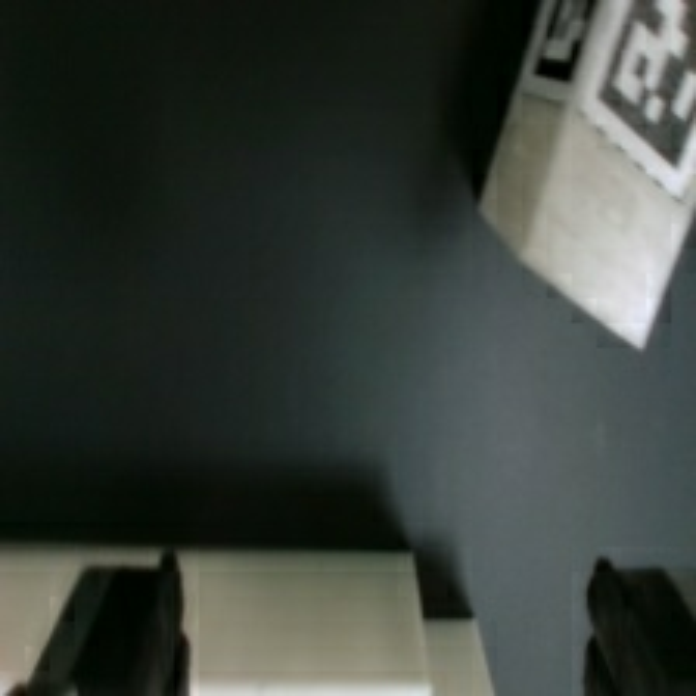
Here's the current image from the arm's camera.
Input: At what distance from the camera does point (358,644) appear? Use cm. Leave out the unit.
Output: 12.5
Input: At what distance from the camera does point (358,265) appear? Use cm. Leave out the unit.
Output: 13.0
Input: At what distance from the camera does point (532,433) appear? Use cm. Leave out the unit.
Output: 14.2
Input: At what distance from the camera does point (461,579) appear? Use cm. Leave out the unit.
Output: 14.9
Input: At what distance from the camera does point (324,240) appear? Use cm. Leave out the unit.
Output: 12.8
